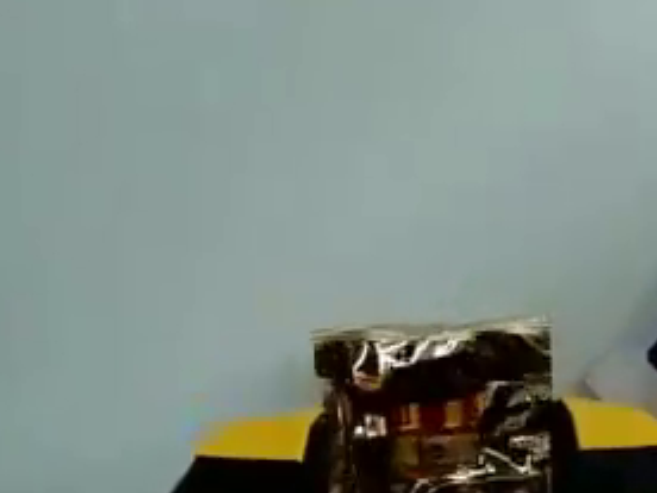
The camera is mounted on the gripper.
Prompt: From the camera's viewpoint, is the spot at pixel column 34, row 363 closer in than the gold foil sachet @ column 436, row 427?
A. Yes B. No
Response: B. No

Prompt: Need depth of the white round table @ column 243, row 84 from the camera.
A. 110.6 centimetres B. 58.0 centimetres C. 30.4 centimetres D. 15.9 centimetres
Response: D. 15.9 centimetres

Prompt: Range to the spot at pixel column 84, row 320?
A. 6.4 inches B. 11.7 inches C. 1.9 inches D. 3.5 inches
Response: A. 6.4 inches

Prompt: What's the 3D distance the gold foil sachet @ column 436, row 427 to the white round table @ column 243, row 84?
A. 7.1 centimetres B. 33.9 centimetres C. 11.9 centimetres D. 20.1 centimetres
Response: C. 11.9 centimetres

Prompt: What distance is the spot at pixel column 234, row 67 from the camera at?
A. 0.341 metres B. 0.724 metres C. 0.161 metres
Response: C. 0.161 metres

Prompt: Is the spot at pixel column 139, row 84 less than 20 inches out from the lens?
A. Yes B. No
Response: A. Yes

